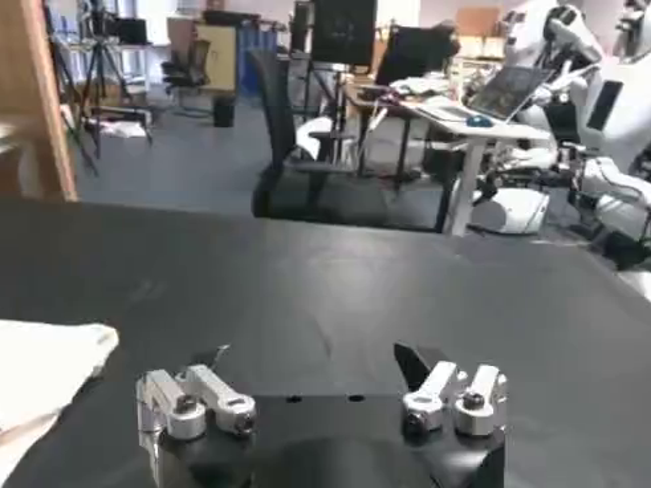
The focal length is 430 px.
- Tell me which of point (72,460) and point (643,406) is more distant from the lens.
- Point (643,406).
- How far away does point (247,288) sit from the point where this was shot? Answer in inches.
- Approx. 18.1 inches.
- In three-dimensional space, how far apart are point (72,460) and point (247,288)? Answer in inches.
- Approx. 9.3 inches.
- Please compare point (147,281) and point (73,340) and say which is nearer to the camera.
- Point (73,340).
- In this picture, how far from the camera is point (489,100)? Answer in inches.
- Approx. 69.4 inches.
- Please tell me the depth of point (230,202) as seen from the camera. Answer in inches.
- Approx. 118.2 inches.
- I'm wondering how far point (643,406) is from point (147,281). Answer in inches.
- Approx. 18.2 inches.
